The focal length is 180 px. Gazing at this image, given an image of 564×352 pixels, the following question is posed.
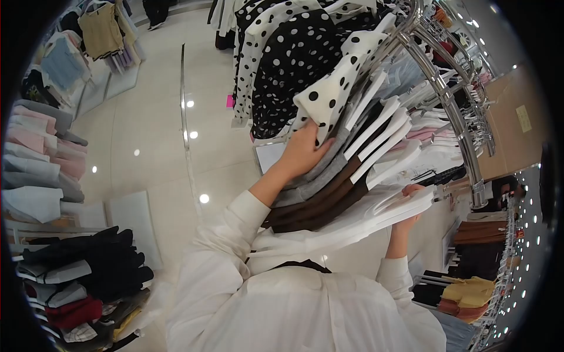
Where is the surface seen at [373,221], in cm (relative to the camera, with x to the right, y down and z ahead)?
(13.0, 5.4, 22.1)

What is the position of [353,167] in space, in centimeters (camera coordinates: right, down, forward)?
(11.9, -2.5, 27.5)

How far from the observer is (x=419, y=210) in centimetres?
21.5

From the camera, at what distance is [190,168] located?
1299mm

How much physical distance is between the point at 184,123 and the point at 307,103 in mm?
1462

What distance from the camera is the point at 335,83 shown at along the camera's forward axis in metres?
0.223

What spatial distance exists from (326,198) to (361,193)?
0.059m

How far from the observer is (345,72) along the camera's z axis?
8.56 inches

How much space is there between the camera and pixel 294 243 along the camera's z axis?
0.233 metres

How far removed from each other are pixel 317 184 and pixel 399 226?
7.96 inches

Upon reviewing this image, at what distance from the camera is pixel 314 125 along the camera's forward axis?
0.285 meters

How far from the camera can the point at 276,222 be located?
0.388 meters

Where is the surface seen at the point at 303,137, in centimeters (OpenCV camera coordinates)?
(4.0, -7.5, 29.3)

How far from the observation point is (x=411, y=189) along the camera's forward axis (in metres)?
0.294

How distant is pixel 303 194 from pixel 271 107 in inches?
13.02

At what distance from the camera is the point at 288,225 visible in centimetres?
35.1

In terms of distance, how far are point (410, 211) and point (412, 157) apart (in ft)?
0.285
